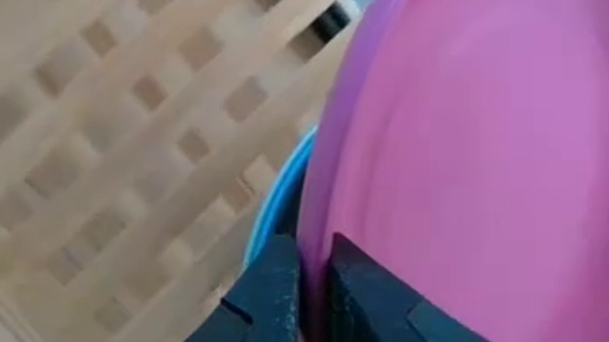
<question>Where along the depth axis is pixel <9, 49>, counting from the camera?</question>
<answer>17.9 cm</answer>
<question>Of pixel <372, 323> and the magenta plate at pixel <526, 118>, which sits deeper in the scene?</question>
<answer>the magenta plate at pixel <526, 118></answer>
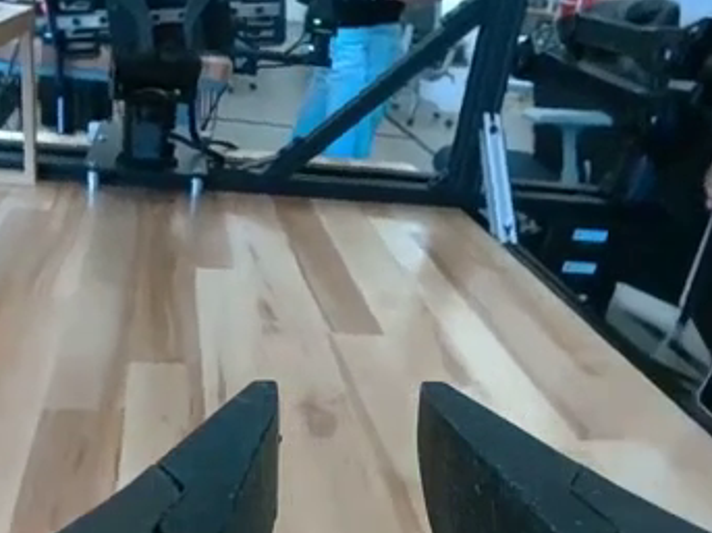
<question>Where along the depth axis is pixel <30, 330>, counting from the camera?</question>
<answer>41.9 cm</answer>
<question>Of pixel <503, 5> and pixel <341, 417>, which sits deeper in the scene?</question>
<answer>pixel <503, 5></answer>
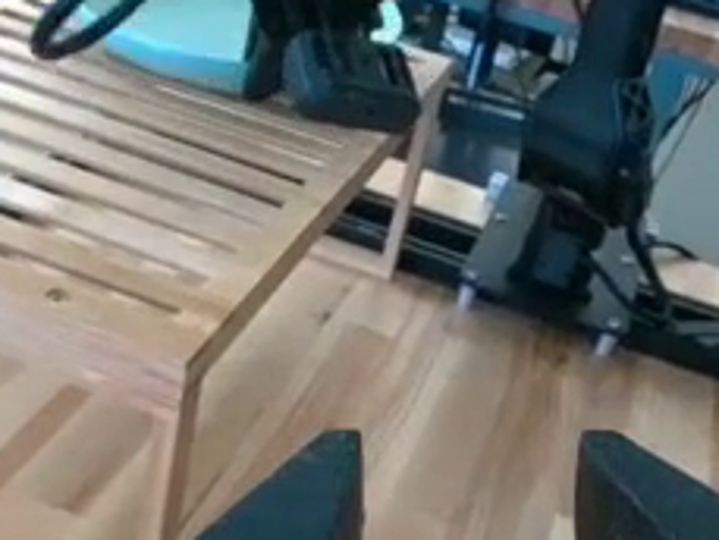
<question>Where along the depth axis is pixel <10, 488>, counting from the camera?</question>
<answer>51.3 cm</answer>
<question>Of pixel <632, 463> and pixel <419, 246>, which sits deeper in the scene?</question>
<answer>pixel <419, 246></answer>
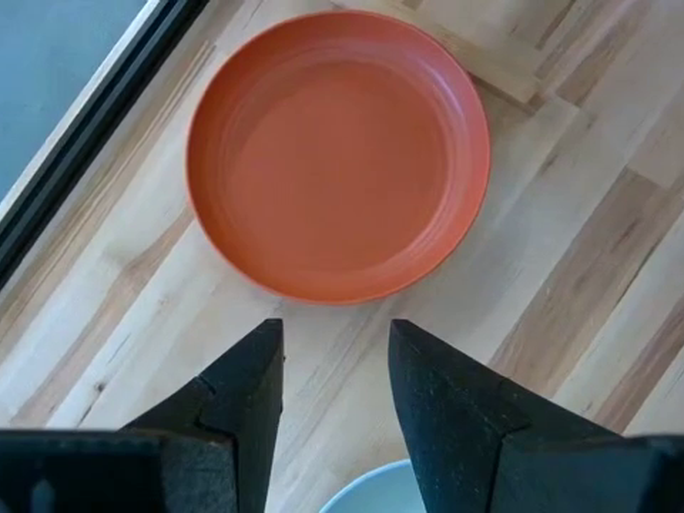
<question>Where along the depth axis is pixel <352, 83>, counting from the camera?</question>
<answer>32.9 cm</answer>
